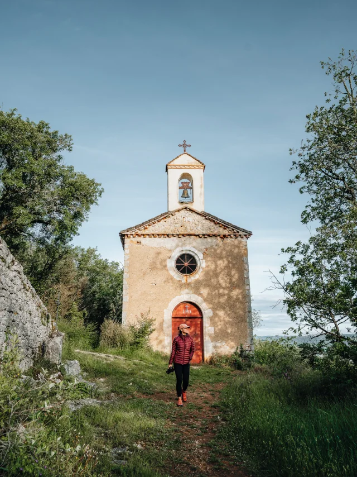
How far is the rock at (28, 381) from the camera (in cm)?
494.9
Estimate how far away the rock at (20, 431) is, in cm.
322.5
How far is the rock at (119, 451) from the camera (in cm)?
425.4
